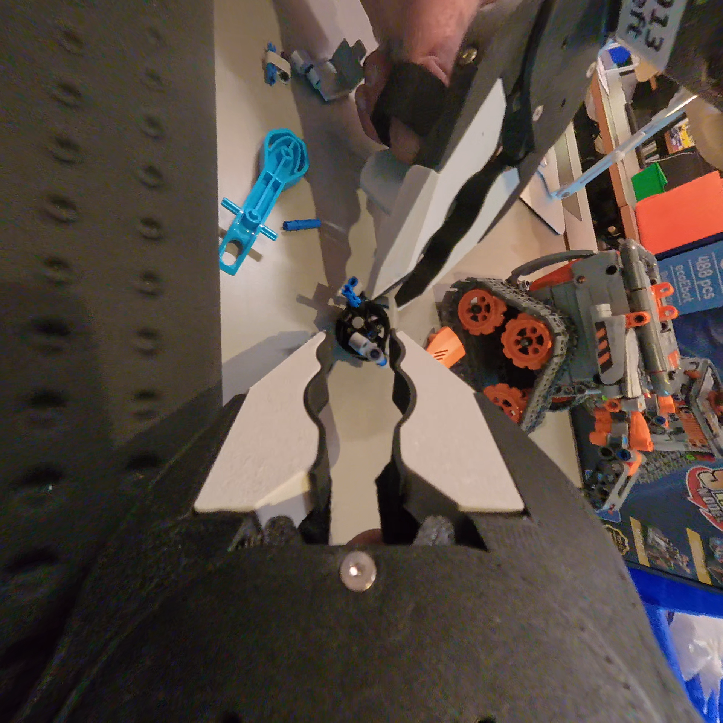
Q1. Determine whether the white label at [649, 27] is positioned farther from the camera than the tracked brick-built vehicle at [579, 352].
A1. nope

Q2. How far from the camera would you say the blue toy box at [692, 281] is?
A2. 289mm

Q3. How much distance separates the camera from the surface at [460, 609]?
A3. 45mm

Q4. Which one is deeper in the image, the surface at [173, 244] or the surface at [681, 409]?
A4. the surface at [681, 409]

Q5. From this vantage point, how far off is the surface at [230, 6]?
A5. 174mm

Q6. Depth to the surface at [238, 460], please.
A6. 72mm

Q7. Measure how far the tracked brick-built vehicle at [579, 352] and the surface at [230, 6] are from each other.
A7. 300mm

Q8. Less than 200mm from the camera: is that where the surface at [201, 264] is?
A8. yep

